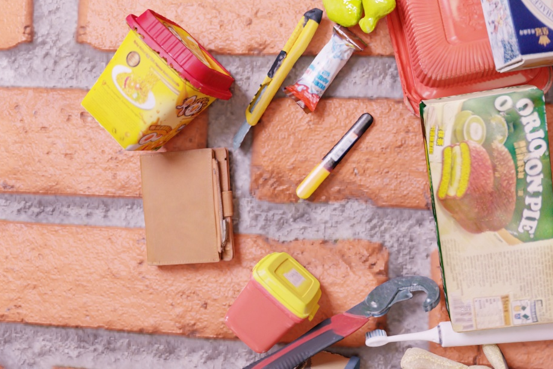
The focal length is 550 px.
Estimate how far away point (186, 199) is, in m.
0.621
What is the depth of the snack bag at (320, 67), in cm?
62.2
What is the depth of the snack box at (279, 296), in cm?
59.5
